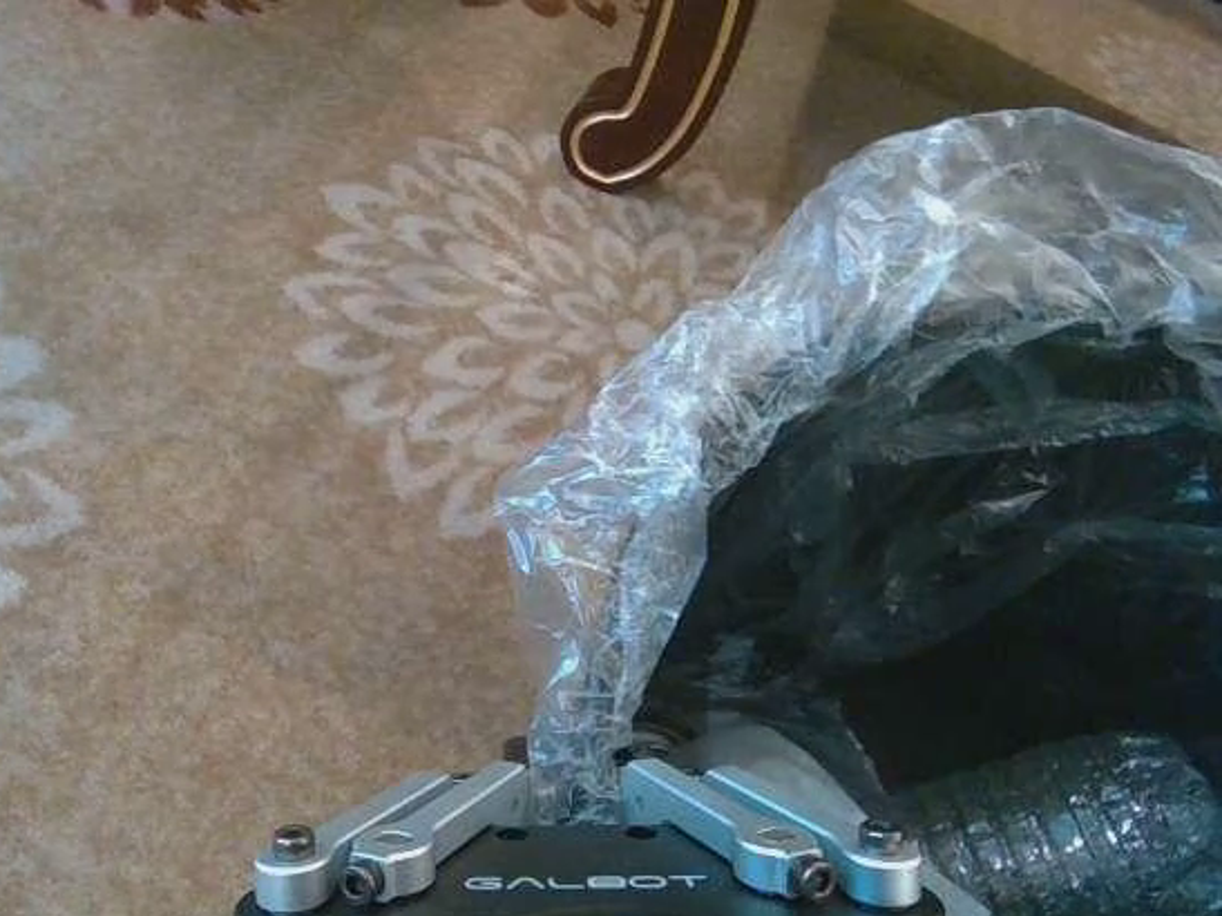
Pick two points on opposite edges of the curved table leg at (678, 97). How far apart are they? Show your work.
Physical span ≈ 6.5 cm
Edge pixels: (633, 64), (707, 119)
Span in the image = sqrt((707 - 633)^2 + (119 - 64)^2) = 92 px
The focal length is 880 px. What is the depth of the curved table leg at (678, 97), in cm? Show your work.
Depth = focal length * physical span / span in the image = 880 * 6.5 / 92 = 62.2 cm
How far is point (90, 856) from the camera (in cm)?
35.3
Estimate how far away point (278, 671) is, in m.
0.42
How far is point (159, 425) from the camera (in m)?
0.47
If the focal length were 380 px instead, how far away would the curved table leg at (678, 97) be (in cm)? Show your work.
Depth = focal length * physical span / span in the image = 380 * 6.5 / 92 = 26.8 cm
